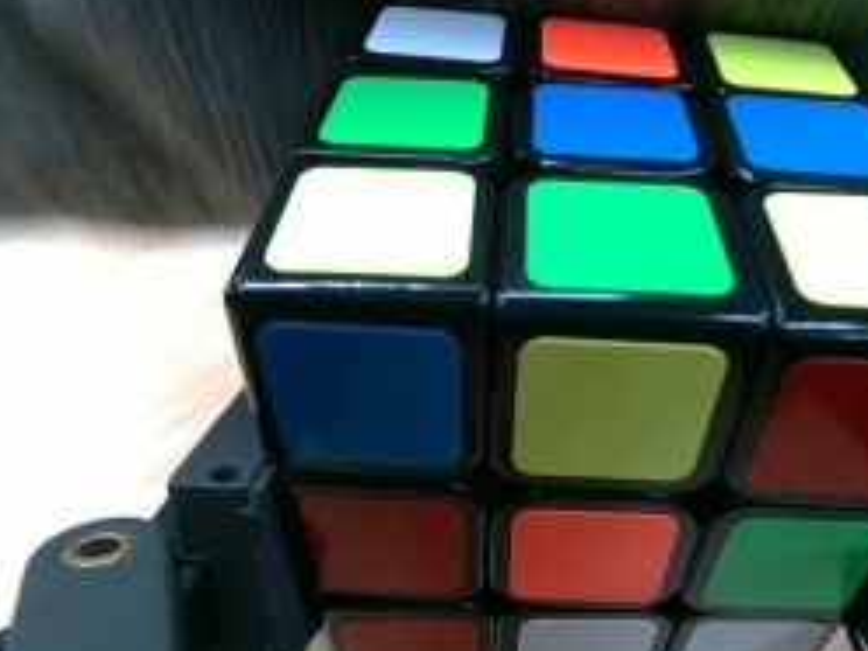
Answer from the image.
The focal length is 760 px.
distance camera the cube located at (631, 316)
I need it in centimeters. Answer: Approximately 6.2 cm.
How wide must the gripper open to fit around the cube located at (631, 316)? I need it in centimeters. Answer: 2.2 cm
